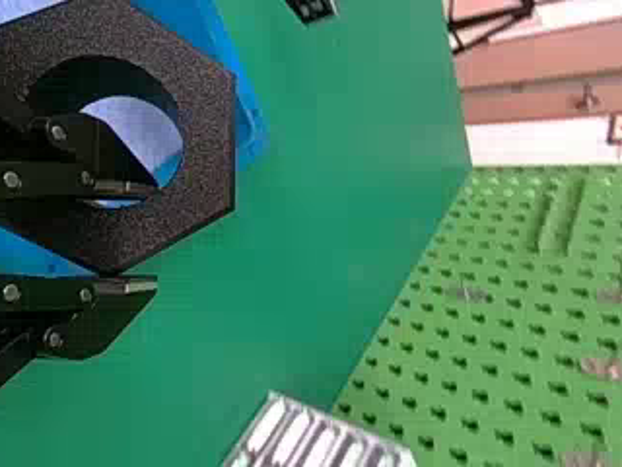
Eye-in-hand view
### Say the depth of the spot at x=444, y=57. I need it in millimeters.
944

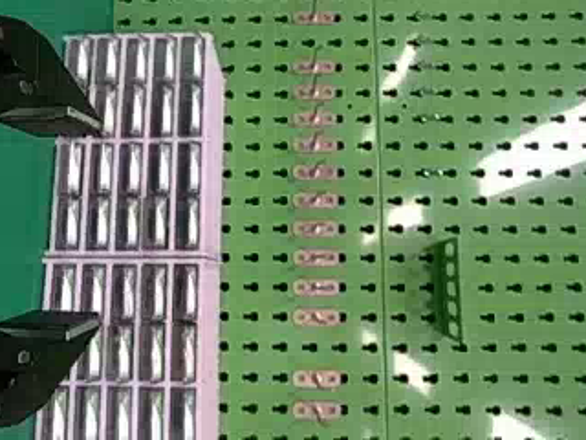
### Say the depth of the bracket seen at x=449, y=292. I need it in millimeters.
673

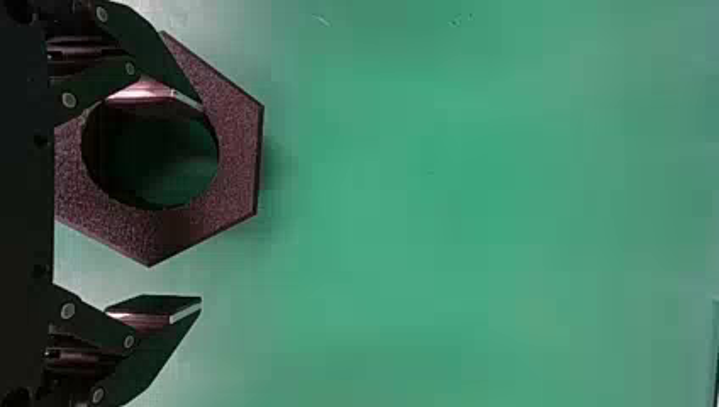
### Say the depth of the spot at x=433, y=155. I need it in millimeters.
330

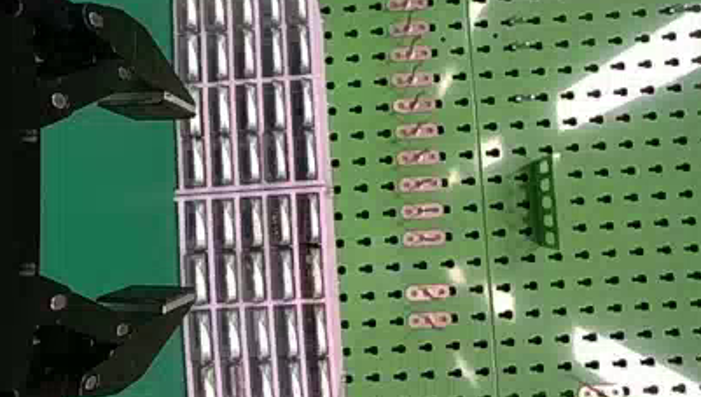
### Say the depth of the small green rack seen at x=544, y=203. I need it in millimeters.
678

